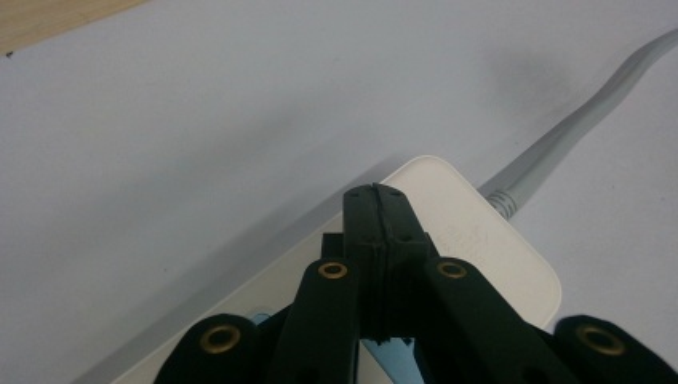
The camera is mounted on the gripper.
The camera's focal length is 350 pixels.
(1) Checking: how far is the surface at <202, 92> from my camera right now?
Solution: Approximately 6.4 inches.
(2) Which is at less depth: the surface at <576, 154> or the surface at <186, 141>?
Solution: The surface at <186, 141>.
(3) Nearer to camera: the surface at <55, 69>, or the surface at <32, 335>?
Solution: The surface at <32, 335>.
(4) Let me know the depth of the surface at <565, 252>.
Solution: Approximately 6.1 inches.
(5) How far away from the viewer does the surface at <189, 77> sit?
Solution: Approximately 6.5 inches.
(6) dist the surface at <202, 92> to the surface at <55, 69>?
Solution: Approximately 2.6 inches.
